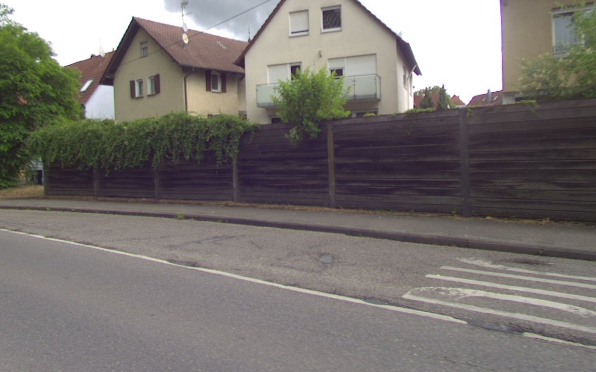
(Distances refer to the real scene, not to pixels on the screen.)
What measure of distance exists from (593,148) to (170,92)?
24292mm

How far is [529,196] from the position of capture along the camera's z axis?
8.83m

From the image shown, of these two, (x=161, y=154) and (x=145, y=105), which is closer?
(x=161, y=154)

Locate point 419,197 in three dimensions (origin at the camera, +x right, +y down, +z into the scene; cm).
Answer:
(246, 21, 1006)

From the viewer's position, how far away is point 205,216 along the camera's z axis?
1084 centimetres

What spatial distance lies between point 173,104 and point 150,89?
2.92m

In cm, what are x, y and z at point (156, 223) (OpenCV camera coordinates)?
(-324, 84, 1087)

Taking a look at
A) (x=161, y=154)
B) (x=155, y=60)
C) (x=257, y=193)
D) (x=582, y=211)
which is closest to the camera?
(x=582, y=211)

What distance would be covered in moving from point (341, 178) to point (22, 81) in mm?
13142

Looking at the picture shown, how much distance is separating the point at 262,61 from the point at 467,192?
723 inches

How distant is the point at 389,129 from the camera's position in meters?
10.3

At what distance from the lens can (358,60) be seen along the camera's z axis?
2432 cm

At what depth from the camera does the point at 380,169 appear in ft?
34.6

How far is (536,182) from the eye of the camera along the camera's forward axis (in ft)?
28.7

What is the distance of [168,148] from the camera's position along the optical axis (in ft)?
44.7

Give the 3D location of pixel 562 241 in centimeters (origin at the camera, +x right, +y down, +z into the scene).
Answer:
(365, 73, 704)

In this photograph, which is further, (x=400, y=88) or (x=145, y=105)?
(x=145, y=105)

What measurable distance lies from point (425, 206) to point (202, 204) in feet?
20.1

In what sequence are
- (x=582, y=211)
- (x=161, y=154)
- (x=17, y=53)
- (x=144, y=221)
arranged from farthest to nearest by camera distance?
(x=17, y=53)
(x=161, y=154)
(x=144, y=221)
(x=582, y=211)

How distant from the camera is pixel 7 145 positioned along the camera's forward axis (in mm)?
17786

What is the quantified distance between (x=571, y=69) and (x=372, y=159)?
156 inches

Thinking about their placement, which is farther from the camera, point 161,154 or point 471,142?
point 161,154

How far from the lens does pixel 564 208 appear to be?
856 centimetres
